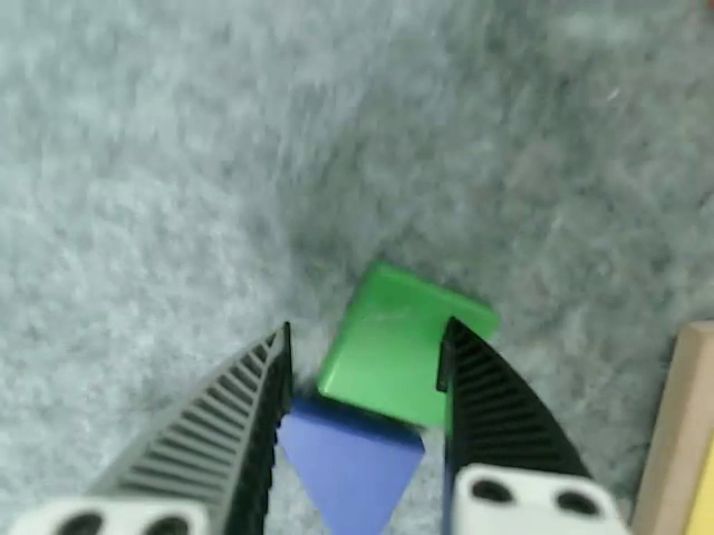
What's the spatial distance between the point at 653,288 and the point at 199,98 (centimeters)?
11.9 centimetres
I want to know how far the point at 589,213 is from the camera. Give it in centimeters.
12.1 centimetres
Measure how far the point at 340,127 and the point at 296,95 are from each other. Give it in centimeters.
1.2 centimetres
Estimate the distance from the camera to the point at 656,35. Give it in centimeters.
10.8 centimetres
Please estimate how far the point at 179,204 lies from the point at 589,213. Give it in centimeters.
9.7 centimetres
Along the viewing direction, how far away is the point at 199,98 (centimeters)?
10.9 centimetres
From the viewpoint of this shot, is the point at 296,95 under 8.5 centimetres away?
no
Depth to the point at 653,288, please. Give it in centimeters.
12.9 centimetres
